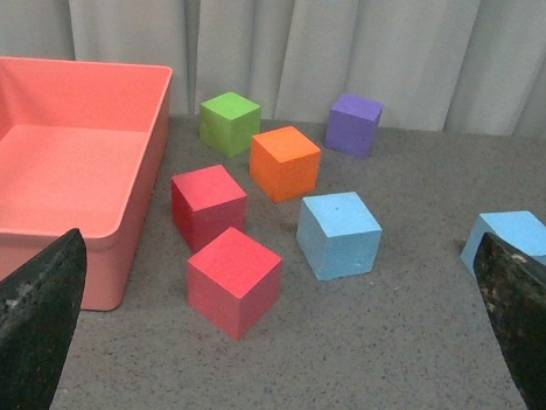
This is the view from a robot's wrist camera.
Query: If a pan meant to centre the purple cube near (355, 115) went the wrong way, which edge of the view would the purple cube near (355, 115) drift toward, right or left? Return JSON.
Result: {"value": "right"}
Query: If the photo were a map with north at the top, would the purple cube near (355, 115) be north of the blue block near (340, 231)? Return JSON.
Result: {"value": "yes"}
